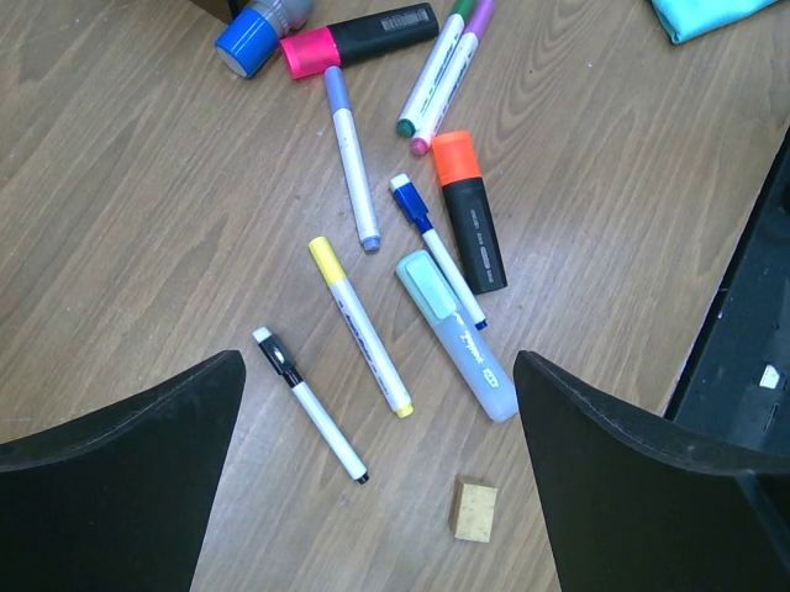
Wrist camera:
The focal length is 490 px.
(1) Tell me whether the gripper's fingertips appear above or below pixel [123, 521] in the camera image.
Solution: Above.
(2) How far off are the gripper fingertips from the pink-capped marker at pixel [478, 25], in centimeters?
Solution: 28 cm.
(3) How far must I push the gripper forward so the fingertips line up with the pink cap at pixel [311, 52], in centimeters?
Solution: 24 cm.
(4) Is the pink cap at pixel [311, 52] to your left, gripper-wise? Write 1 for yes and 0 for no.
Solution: 1
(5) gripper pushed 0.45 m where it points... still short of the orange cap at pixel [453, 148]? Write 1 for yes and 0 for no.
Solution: 0
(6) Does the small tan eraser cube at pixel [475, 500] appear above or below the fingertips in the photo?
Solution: Below.
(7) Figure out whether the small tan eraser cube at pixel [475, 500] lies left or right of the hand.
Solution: Right.
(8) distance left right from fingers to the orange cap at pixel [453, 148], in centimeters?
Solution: Right by 4 cm.
